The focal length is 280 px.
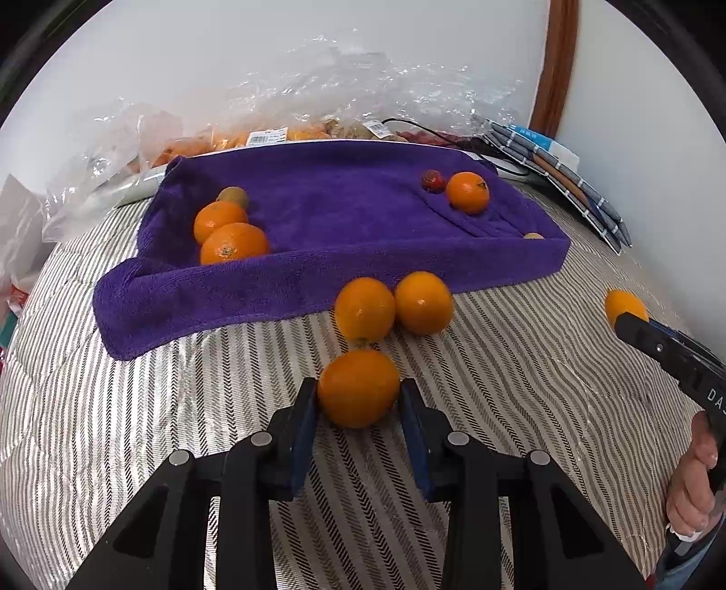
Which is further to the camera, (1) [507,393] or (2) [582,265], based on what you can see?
(2) [582,265]

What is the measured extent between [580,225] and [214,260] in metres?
0.477

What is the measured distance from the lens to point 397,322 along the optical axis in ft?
0.522

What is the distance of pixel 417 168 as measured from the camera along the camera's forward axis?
0.295 meters

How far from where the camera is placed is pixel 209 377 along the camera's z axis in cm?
12.6

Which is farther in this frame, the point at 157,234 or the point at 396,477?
the point at 157,234

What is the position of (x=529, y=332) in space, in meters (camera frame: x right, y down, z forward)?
(0.116, 0.012, 0.164)

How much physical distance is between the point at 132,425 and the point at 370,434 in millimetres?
123

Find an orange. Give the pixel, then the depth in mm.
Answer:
(359, 386), 101 mm

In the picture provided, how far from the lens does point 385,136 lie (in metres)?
0.328

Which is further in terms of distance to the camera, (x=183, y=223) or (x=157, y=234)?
(x=183, y=223)

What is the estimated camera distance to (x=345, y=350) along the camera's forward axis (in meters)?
0.144

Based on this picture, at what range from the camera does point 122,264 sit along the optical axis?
114 mm

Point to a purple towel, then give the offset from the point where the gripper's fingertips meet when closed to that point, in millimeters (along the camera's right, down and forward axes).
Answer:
(340, 213), offset (-14, -118, 90)

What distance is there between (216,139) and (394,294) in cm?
36.3

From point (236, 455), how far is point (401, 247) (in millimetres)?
123

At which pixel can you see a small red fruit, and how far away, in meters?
(434, 180), 0.258 meters

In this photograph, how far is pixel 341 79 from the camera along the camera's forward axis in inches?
12.84

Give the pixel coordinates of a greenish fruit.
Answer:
(233,196)

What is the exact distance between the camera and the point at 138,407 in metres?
0.107

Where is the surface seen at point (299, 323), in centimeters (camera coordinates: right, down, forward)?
(-3.3, 0.5, 15.3)
